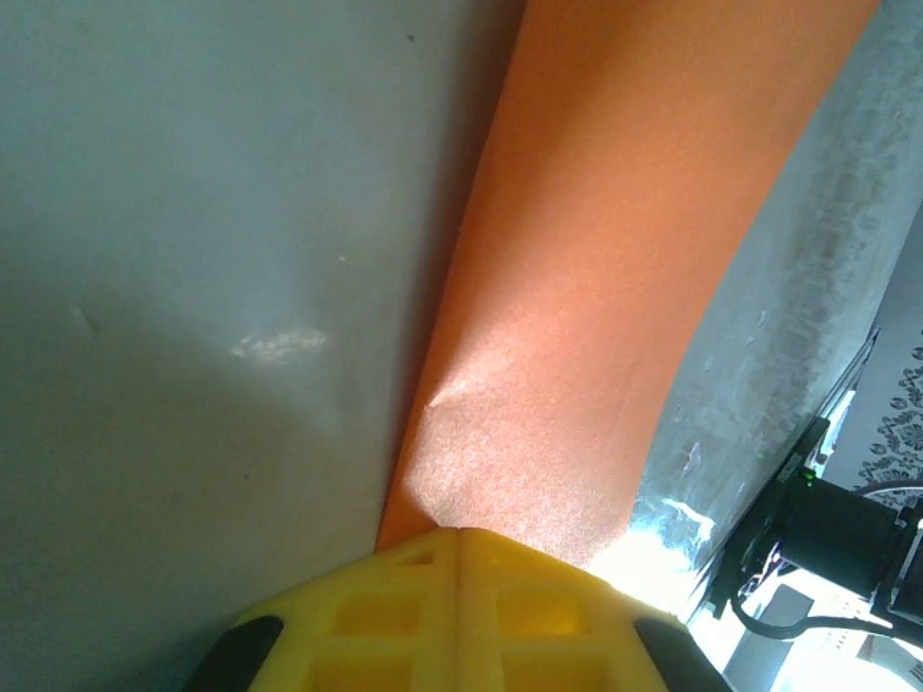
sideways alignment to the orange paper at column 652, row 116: Right 0.032 m
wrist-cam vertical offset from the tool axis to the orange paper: Up 0.066 m
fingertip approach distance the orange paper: 0.033 m
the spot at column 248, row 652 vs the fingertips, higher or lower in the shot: Lower
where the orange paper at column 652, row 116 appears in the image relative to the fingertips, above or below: Above
